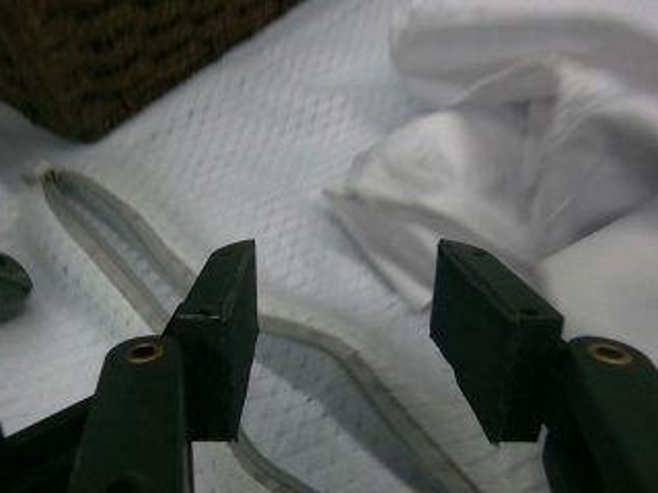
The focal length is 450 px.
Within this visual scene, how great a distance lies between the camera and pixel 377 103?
0.21m

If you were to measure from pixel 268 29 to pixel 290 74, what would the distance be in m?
0.04

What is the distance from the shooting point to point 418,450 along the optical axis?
0.12 meters

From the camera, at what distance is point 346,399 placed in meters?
0.13

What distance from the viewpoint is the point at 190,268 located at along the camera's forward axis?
15.5 cm

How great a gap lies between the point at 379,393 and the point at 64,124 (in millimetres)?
163

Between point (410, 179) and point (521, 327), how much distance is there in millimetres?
80

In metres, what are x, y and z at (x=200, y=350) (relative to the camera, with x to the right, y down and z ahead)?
(-0.020, 0.016, 0.070)

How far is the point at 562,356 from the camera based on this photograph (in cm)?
7.1

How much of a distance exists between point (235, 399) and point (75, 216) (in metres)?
0.13

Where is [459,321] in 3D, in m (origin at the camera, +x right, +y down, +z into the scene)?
(0.025, 0.015, 0.089)

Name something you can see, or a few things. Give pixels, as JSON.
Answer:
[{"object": "garment", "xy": [539, 134]}]

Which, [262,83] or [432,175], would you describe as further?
[262,83]

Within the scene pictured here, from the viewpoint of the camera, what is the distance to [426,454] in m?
0.12

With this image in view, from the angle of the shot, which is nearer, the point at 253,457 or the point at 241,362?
the point at 241,362

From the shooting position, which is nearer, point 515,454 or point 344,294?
point 515,454

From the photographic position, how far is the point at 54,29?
0.15 meters

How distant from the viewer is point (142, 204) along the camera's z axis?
17.2 centimetres
